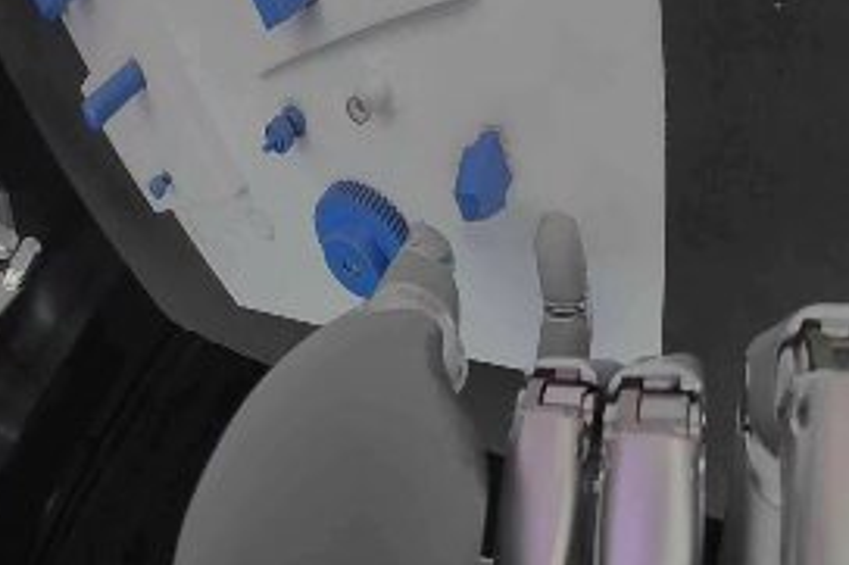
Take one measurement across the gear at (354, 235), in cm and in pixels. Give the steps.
Physical size ~ 4.2 cm
Edge pixels: (327, 263), (389, 202)
Size in the image = sqrt((389 - 327)**2 + (263 - 202)**2) = 87 px
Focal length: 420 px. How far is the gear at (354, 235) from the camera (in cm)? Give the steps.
Depth = focal length * physical size / size in the image = 420 * 4.2 / 87 = 20.3 cm
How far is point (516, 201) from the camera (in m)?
0.161
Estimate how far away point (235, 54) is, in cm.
15.9
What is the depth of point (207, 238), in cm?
30.0
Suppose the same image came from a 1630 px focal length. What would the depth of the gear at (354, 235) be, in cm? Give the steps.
Depth = focal length * physical size / size in the image = 1630 * 4.2 / 87 = 78.7 cm
